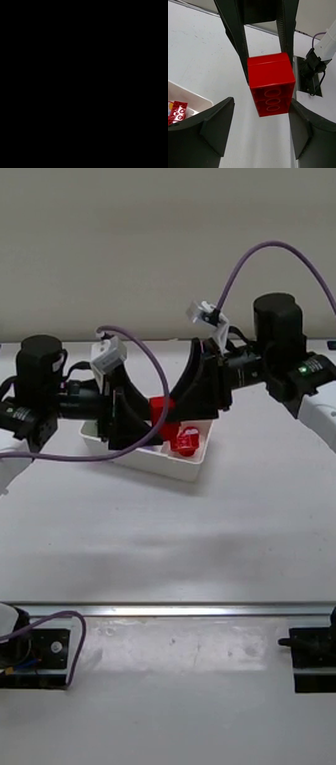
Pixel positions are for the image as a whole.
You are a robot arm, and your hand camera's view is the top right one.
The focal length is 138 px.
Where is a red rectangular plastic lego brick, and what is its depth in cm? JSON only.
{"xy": [271, 84], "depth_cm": 9.5}
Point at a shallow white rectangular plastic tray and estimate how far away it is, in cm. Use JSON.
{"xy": [196, 99], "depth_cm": 36.1}
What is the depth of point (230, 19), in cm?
10.3
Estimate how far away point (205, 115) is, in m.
0.09
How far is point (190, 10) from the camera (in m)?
0.62
